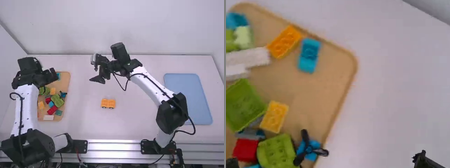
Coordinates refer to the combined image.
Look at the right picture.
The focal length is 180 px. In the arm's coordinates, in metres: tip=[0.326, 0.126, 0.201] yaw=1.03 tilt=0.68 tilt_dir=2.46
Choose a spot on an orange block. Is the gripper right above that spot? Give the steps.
Orange block: pixel (284, 41)
Where the gripper would land: (312, 149)
Error right in the image ≈ -0.053 m
Error up in the image ≈ 0.190 m
Image right, in the arm's axes = (cos(yaw), sin(yaw)) = (cos(1.03), sin(1.03)) = (0.515, 0.857)
Image up, in the arm's axes = (-sin(yaw), cos(yaw)) = (-0.857, 0.515)
Move = error right × image right + error up × image up = -0.053 × (0.515, 0.857) + 0.190 × (-0.857, 0.515) = (-0.190, 0.052) m
New position = tip + move = (0.326, 0.126) + (-0.190, 0.052) = (0.136, 0.178) m
Length of the move = √((-0.190)² + 0.052²) = 0.197 m
Lined up (within 0.02 m)? 0.197 ≥ 0.02, so no
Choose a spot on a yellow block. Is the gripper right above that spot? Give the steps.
Yellow block: pixel (274, 117)
Where the gripper would land: (312, 149)
Error right in the image ≈ -0.065 m
Error up in the image ≈ 0.053 m
Image right, in the arm's axes = (cos(yaw), sin(yaw)) = (cos(1.03), sin(1.03)) = (0.515, 0.857)
Image up, in the arm's axes = (-sin(yaw), cos(yaw)) = (-0.857, 0.515)
Move = error right × image right + error up × image up = -0.065 × (0.515, 0.857) + 0.053 × (-0.857, 0.515) = (-0.079, -0.028) m
New position = tip + move = (0.326, 0.126) + (-0.079, -0.028) = (0.247, 0.098) m
Length of the move = √((-0.079)² + (-0.028)²) = 0.084 m
Lined up (within 0.02 m)? 0.084 ≥ 0.02, so no
